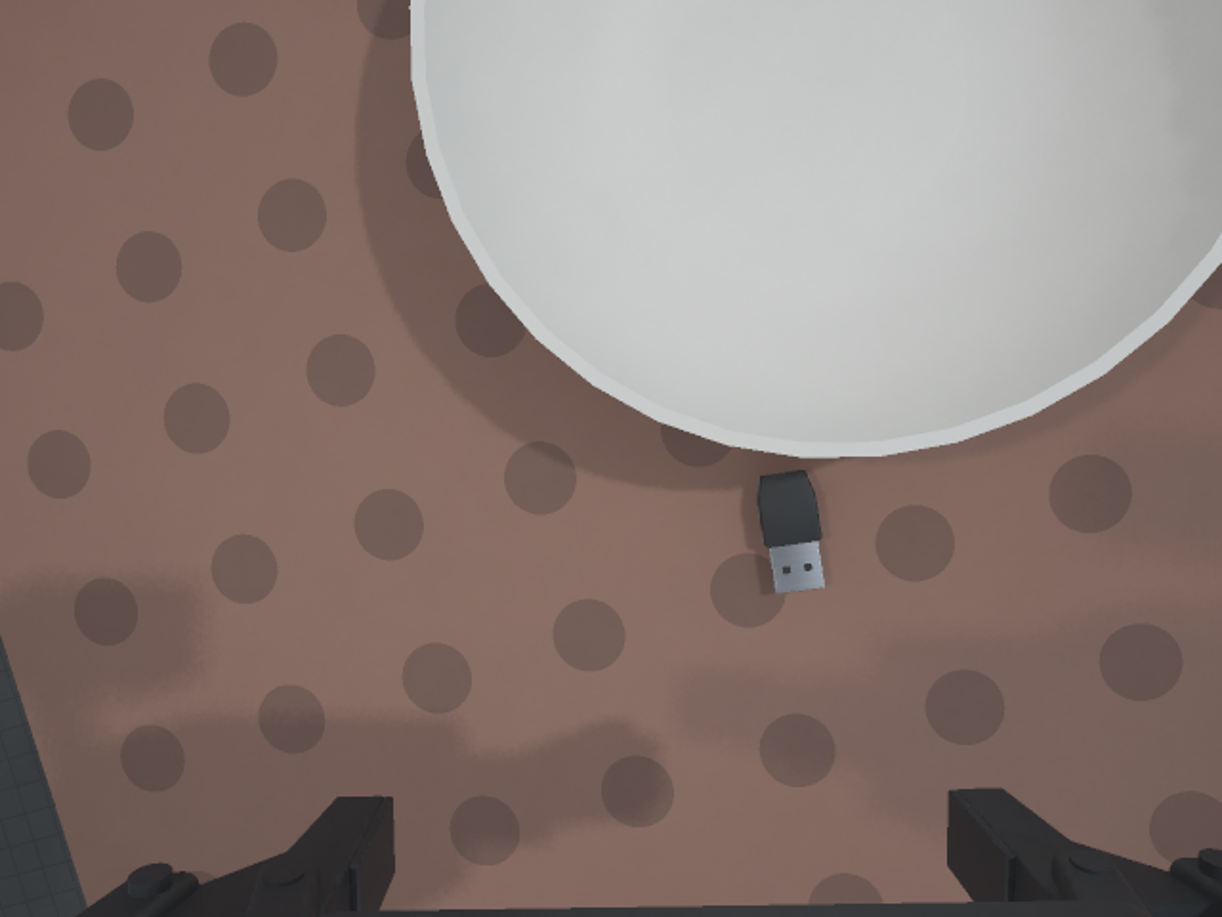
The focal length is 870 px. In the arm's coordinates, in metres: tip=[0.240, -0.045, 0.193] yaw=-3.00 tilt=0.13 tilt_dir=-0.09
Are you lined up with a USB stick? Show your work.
USB stick: at (791, 530)
Where the gripper would land: (688, 645)
Gap right in the image ≈ 0.026 m
Gap up in the image ≈ 0.031 m
Image right, in the arm's axes = (cos(yaw), sin(yaw)) = (cos(-3.00), sin(-3.00)) = (-0.990, -0.141)
Image up, in the arm's axes = (-sin(yaw), cos(yaw)) = (0.141, -0.990)
Move = gap right × image right + gap up × image up = 0.026 × (-0.990, -0.141) + 0.031 × (0.141, -0.990) = (-0.021, -0.034) m
Target = tip + move = (0.240, -0.045) + (-0.021, -0.034) = (0.219, -0.079) m
Distance to move = √((-0.021)² + (-0.034)²) = 0.040 m
Lined up (within 0.02 m)? 0.040 ≥ 0.02, so no
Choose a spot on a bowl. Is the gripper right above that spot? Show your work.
Bowl: at (831, 199)
Where the gripper would land: (688, 645)
Gap right in the image ≈ 0.036 m
Gap up in the image ≈ 0.111 m
Image right, in the arm's axes = (cos(yaw), sin(yaw)) = (cos(-3.00), sin(-3.00)) = (-0.990, -0.141)
Image up, in the arm's axes = (-sin(yaw), cos(yaw)) = (0.141, -0.990)
Move = gap right × image right + gap up × image up = 0.036 × (-0.990, -0.141) + 0.111 × (0.141, -0.990) = (-0.020, -0.115) m
Target = tip + move = (0.240, -0.045) + (-0.020, -0.115) = (0.220, -0.160) m
Distance to move = √((-0.020)² + (-0.115)²) = 0.117 m
Lined up (within 0.02 m)? 0.117 ≥ 0.02, so no
